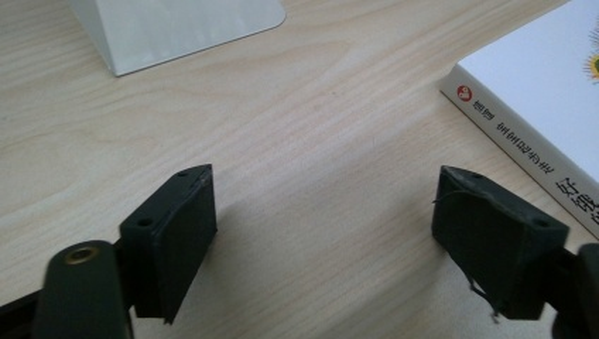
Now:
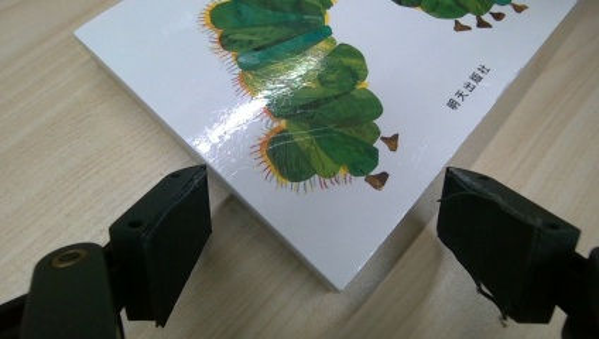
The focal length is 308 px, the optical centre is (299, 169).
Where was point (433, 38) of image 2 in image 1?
out of view
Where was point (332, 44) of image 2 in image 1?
out of view
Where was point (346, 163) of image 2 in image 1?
out of view
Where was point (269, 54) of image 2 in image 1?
out of view
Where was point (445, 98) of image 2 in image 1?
out of view
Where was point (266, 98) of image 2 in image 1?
out of view
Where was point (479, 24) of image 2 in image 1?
out of view
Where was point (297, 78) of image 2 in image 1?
out of view
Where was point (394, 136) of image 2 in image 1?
out of view
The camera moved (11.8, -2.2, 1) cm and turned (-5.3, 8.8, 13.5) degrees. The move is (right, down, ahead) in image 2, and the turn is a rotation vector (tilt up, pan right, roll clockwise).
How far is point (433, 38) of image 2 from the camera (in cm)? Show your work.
In image 1: out of view, so can't triangulate
Estimated depth: about 10.4 cm
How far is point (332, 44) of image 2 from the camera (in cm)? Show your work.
In image 1: out of view, so can't triangulate
Estimated depth: about 10.2 cm
